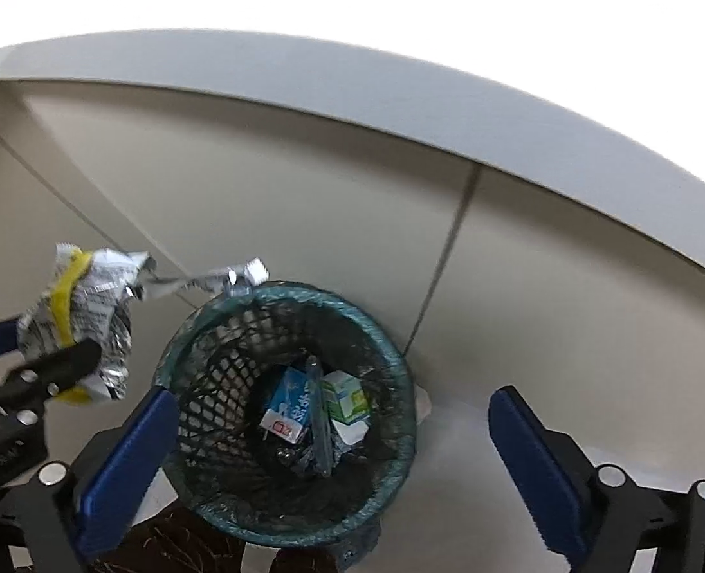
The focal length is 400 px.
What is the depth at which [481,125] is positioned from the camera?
0.363 feet

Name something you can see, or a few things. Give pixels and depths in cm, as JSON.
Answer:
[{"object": "green carton", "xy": [346, 395], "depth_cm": 56.1}, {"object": "bin", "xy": [211, 354], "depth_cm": 43.8}]

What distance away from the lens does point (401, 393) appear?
0.373m

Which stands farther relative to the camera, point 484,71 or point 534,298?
point 534,298

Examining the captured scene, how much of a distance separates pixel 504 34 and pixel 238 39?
0.089m

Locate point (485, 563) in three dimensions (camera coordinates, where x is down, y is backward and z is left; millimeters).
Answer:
(596, -670, -293)

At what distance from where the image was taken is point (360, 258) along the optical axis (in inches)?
11.74

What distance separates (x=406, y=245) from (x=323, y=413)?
393 mm

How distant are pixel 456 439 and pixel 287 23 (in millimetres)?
806

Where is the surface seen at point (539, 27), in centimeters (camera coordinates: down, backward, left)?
(-8.9, -10.4, -6.5)

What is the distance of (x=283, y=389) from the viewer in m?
0.575

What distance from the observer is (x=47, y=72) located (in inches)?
6.46

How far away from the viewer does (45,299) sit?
0.154m

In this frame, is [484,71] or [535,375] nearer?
[484,71]

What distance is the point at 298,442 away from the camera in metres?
0.573

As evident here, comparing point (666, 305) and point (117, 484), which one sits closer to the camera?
point (117, 484)

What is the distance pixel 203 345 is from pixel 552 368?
363 millimetres

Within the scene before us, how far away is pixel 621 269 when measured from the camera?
164 millimetres
